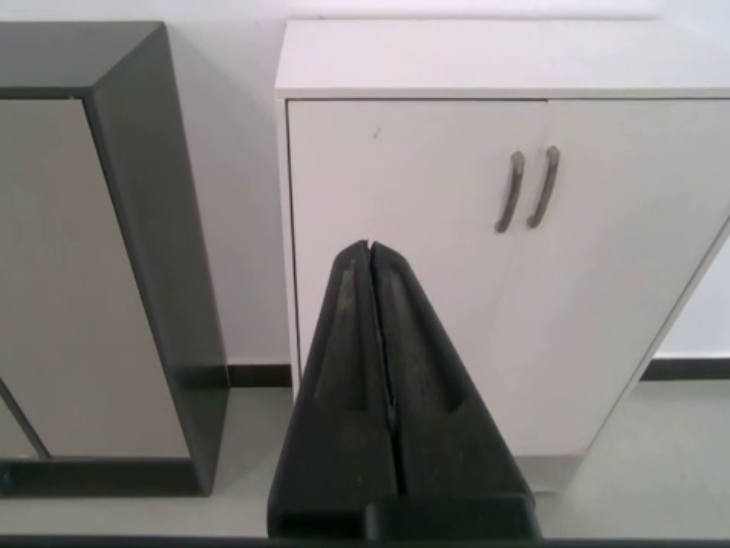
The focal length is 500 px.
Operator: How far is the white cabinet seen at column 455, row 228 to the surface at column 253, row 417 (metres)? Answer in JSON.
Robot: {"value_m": 0.712}
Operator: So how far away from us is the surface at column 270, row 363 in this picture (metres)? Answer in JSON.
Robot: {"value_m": 1.121}
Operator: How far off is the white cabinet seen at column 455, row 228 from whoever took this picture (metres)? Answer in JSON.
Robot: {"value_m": 0.576}
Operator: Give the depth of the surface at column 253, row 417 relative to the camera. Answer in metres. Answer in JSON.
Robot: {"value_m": 1.085}
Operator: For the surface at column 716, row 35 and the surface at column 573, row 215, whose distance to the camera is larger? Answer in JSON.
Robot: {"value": "surface at column 716, row 35"}
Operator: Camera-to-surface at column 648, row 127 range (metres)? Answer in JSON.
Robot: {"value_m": 0.518}
